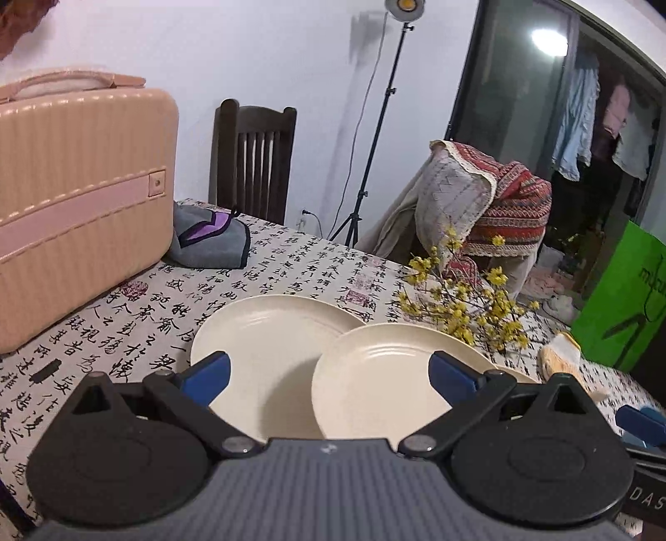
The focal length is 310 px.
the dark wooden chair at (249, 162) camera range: 83.2 cm.
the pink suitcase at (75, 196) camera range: 22.2 cm.
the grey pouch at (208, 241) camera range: 46.1 cm.
